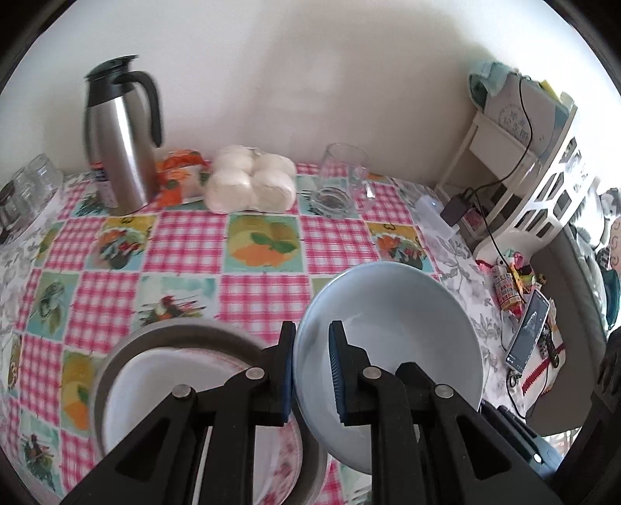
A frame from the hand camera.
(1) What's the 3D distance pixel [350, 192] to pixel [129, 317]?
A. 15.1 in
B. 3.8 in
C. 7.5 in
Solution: A.
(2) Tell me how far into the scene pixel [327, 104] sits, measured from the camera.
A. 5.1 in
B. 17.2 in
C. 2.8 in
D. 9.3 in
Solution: B.
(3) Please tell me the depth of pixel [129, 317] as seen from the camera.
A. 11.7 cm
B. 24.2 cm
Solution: B.
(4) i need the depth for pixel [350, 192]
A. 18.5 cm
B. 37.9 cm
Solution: B.
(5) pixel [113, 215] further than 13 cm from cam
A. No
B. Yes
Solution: B.
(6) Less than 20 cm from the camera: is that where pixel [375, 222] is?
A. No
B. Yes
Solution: A.
